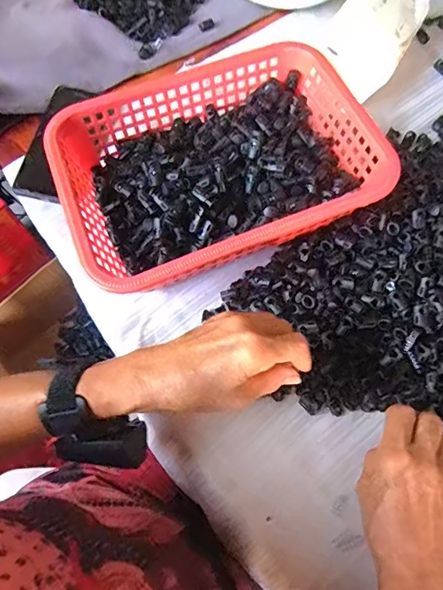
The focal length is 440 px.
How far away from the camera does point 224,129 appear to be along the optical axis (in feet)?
1.520

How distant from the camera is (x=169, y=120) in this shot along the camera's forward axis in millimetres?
477

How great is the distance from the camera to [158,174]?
0.430 meters

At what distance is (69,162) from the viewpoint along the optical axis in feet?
1.418

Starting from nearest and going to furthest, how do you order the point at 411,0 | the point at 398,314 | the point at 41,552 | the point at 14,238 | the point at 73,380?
1. the point at 41,552
2. the point at 73,380
3. the point at 398,314
4. the point at 411,0
5. the point at 14,238

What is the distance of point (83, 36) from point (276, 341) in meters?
0.504

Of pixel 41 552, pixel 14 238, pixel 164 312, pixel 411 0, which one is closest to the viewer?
pixel 41 552

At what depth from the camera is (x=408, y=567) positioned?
291 millimetres

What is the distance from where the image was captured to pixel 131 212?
437 millimetres

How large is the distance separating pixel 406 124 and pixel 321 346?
303mm

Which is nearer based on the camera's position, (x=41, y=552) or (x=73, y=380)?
(x=41, y=552)

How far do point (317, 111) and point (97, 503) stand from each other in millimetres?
459

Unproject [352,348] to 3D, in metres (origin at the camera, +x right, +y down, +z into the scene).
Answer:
(0.120, 0.049, 0.399)

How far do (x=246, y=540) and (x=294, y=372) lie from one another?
15.6 cm

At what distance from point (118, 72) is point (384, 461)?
0.526 m

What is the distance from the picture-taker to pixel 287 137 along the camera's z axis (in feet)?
1.507

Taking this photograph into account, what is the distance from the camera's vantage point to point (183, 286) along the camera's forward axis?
44.7cm

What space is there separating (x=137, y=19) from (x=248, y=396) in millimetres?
523

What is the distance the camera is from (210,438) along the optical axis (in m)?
0.391

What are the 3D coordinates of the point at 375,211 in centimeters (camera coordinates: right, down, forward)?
(15.3, -8.3, 43.3)

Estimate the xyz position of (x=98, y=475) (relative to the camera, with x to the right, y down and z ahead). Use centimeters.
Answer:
(-13.2, 19.4, 46.7)

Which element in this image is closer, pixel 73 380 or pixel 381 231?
pixel 73 380
